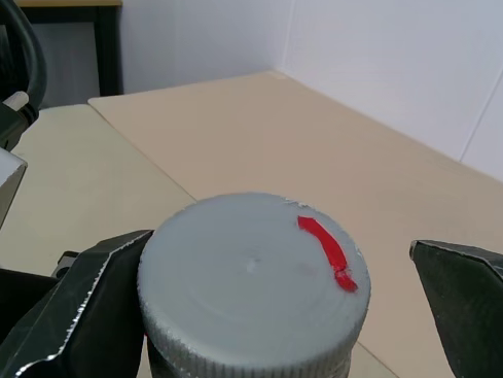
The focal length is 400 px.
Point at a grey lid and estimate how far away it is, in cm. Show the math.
Position in the image: (253, 283)
Endpoints: (139, 294), (369, 294)
Size in pixels = 369 − 139 = 230 px
Real size ≈ 4.5 cm
Depth = focal length × real size ÷ size in pixels = 400 × 4.5 ÷ 230 = 7.8 cm
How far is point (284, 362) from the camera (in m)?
0.066
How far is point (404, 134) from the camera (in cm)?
67.5
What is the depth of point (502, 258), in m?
0.074
